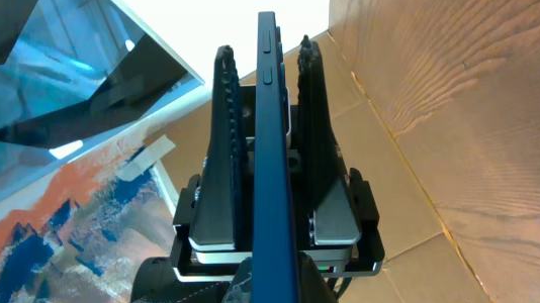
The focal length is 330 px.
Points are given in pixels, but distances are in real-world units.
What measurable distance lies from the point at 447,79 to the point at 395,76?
0.540ft

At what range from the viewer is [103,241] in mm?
898

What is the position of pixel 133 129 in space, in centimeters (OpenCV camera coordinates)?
(-38.9, -6.2, 93.4)

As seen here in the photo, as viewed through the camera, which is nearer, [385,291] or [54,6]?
[54,6]

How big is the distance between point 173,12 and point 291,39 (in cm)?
35.4

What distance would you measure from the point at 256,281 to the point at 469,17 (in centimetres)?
39.2

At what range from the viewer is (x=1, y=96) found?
2.121 ft

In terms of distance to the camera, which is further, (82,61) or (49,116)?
(49,116)

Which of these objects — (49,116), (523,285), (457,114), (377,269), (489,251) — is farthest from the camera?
(49,116)

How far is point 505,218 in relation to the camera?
497 millimetres

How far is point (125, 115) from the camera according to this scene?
2.991 ft

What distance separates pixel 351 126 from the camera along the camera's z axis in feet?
2.819

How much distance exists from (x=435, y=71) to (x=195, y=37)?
1.496ft

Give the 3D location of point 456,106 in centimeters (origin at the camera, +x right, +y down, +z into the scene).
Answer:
(26.4, -6.4, 46.7)

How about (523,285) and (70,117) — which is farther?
(70,117)

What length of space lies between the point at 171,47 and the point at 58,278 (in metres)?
0.725

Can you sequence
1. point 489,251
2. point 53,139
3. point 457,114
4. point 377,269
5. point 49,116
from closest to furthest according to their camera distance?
1. point 377,269
2. point 457,114
3. point 489,251
4. point 49,116
5. point 53,139

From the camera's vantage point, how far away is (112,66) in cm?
71.0

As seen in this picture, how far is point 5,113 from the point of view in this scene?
699 millimetres

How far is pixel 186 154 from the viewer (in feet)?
2.962

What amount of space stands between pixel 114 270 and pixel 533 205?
931mm

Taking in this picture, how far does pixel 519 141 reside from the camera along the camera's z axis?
1.232 feet

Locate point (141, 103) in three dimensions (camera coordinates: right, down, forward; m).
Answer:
(-0.351, -0.130, 0.892)
